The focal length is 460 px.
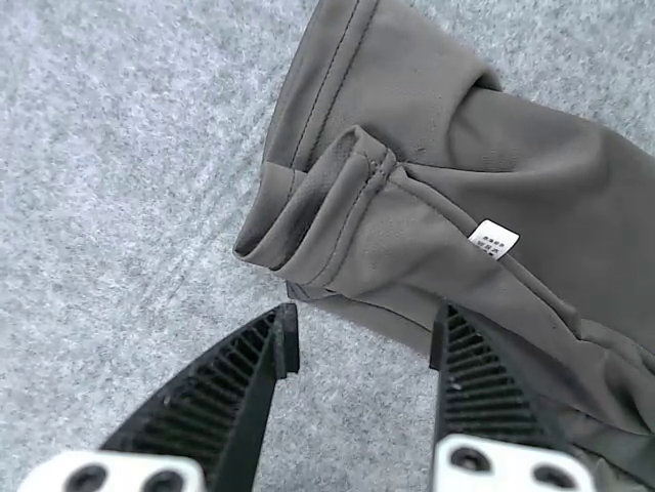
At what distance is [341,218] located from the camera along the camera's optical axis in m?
0.167

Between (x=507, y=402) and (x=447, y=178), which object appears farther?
(x=447, y=178)

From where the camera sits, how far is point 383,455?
0.239 metres

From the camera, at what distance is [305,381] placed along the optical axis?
0.226m

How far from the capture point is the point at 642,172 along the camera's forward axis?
0.180 m

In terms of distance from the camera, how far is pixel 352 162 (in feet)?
0.519

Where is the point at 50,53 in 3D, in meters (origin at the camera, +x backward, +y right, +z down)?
(-0.181, -0.103, -0.073)

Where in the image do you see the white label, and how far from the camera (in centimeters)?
(492,241), 17.7 centimeters

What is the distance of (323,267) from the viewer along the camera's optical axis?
17.4cm

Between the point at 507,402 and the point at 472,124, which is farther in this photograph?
the point at 472,124

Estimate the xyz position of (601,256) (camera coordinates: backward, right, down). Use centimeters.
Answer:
(-19.1, 11.7, 0.6)

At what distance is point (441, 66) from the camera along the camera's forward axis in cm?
18.1

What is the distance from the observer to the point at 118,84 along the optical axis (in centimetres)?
18.6

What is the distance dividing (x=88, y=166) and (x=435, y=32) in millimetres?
150

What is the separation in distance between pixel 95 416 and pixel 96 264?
0.252 feet

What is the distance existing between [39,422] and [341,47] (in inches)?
8.65

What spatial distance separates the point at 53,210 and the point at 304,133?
4.40 inches

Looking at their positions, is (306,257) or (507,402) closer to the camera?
(507,402)
